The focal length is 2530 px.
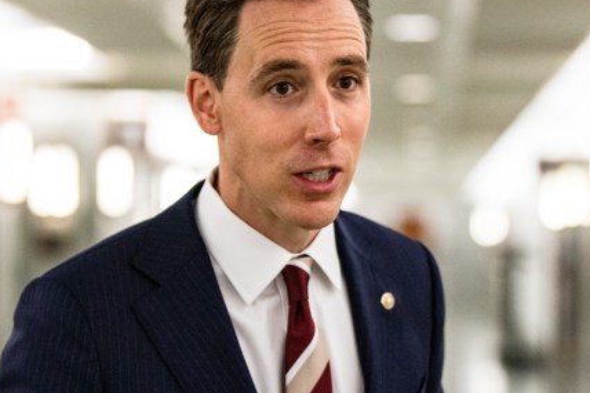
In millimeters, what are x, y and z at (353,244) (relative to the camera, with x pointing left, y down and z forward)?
(-92, 76, 3988)

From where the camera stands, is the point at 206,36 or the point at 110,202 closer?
the point at 206,36

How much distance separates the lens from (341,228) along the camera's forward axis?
13.2 feet

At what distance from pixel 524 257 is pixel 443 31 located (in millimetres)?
18844

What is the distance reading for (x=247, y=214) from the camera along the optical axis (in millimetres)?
3785

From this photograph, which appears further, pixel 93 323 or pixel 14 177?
pixel 14 177

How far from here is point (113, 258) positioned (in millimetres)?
3636

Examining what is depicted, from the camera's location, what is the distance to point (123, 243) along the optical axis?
370cm

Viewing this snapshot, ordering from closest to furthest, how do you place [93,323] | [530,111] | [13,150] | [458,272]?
[93,323], [13,150], [530,111], [458,272]

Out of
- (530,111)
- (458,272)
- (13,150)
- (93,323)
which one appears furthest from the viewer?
(458,272)

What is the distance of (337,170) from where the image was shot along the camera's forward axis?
3.48 m

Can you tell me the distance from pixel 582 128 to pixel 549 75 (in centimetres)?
313

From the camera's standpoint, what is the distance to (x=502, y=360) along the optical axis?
39.2 m

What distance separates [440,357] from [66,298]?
0.85m

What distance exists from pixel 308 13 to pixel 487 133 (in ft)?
133

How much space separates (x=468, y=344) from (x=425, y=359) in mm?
43781

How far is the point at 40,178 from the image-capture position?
25229 millimetres

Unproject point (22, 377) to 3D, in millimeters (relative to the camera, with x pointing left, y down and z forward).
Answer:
(357, 237, 3303)

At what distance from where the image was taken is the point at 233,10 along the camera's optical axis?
3.62 meters

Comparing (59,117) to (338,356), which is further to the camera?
(59,117)

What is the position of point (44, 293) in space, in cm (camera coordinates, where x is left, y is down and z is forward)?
(35, 13, 348)

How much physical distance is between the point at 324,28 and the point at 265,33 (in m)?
0.09

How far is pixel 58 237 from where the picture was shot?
25528 mm
